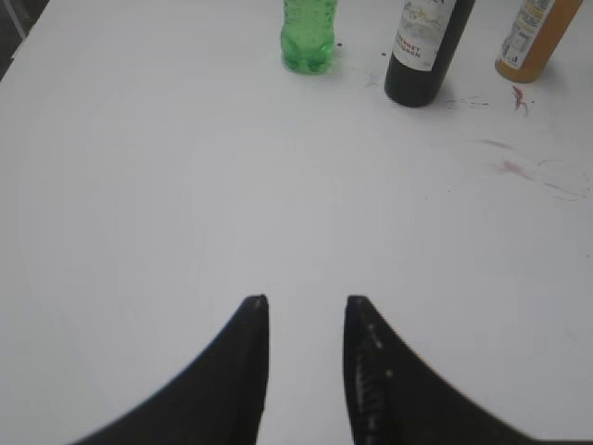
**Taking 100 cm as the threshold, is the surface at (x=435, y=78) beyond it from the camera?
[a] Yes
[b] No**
[b]

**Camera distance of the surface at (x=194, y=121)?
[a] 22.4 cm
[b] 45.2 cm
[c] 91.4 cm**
[b]

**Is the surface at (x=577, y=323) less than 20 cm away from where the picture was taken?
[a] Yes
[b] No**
[b]

